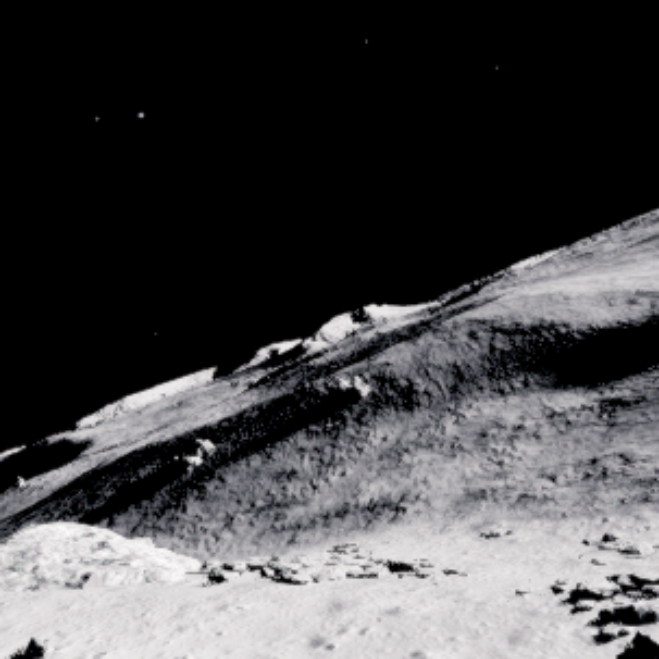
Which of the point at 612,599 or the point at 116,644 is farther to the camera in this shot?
the point at 116,644

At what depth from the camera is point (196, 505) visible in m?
87.0

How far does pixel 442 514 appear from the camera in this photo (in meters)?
52.9

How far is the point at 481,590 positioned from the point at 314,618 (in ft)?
16.9

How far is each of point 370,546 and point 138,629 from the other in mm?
26956

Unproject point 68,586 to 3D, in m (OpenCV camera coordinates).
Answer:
(-8.47, 8.55, 28.46)

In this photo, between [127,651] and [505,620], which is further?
[127,651]

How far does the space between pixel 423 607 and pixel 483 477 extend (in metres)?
40.2

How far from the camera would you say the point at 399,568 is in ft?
93.8

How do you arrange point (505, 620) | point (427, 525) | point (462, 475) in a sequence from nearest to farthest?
1. point (505, 620)
2. point (427, 525)
3. point (462, 475)

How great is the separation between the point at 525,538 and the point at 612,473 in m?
13.0

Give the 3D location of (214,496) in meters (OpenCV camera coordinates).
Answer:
(-11.56, 18.09, 87.23)

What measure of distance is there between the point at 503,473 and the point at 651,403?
46.0 feet

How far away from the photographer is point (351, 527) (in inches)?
2354

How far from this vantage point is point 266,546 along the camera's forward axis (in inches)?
2580

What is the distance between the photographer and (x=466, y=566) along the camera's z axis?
2912 cm

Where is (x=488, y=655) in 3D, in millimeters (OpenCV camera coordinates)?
(3408, 6506, 14967)

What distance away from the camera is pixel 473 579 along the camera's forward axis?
24595mm

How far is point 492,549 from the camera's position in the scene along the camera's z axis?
3391 cm

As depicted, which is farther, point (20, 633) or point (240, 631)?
point (20, 633)

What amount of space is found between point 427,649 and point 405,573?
41.0ft

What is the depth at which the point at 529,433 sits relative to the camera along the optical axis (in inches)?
2591

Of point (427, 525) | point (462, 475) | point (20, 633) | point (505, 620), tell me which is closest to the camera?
point (505, 620)
